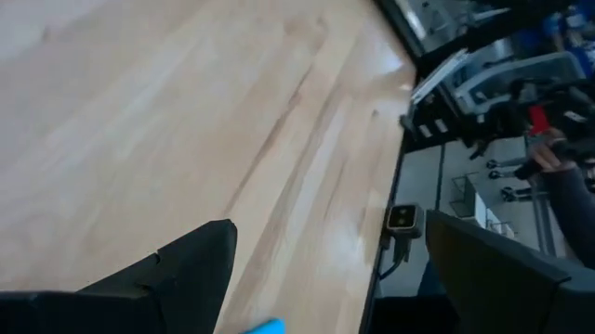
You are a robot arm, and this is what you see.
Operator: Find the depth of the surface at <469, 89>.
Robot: Roughly 2.190 m
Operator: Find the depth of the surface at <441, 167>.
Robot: Roughly 2.761 m
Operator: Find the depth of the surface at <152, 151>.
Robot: Roughly 0.251 m
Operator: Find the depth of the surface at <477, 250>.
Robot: Roughly 0.078 m
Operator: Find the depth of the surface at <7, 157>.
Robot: Roughly 0.189 m
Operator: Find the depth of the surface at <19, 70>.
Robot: Roughly 0.203 m
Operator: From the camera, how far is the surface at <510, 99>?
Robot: Roughly 0.701 m
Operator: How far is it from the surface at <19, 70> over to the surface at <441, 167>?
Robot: Roughly 2.961 m
